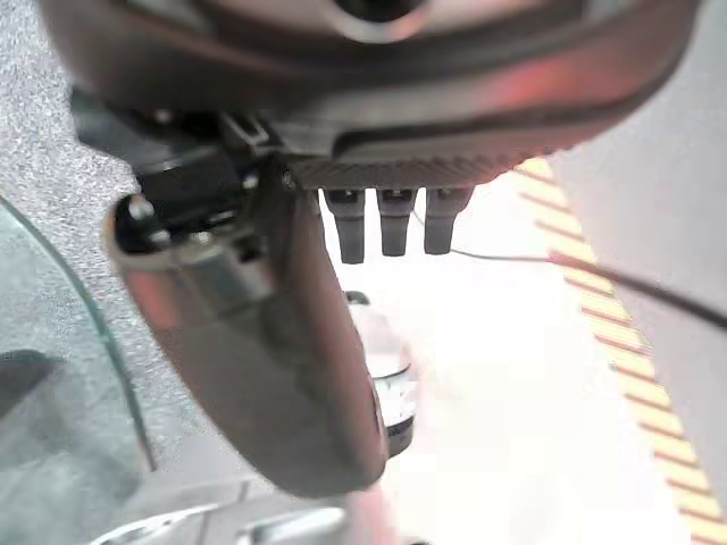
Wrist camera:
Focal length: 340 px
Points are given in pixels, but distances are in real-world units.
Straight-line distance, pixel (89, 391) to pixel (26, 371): 216 millimeters.
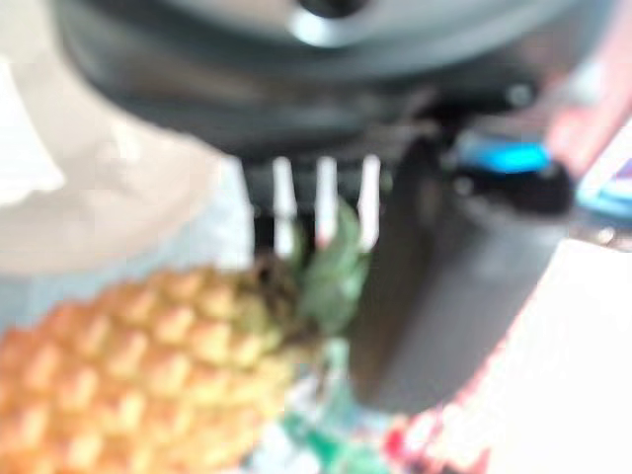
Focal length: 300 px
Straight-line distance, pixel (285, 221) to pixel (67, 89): 126 millimeters.
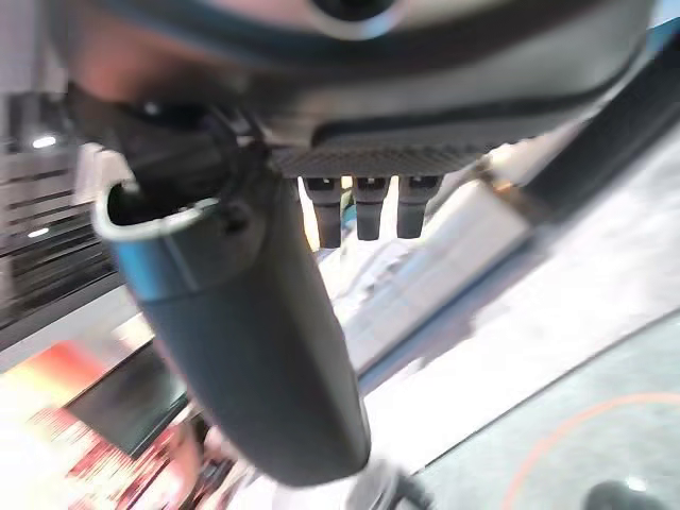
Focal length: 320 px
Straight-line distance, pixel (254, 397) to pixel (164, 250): 34 millimeters.
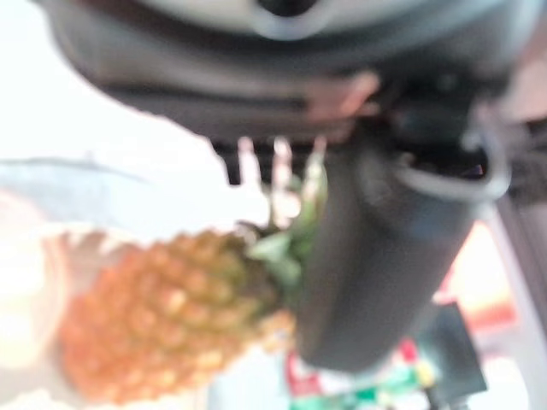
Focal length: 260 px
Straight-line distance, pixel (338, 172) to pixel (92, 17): 53 millimeters.
